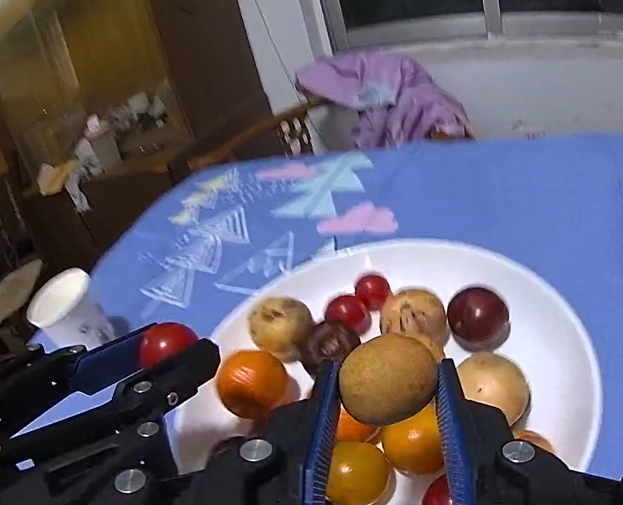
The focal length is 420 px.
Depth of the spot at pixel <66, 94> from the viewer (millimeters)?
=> 1411 millimeters
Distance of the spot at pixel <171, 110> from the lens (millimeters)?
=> 1217 millimeters
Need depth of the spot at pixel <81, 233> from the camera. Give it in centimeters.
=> 144.5 centimeters
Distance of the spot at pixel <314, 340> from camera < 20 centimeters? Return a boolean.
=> false
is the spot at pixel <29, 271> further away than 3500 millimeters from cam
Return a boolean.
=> false
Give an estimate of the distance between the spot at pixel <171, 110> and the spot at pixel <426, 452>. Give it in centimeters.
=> 126.5 centimeters
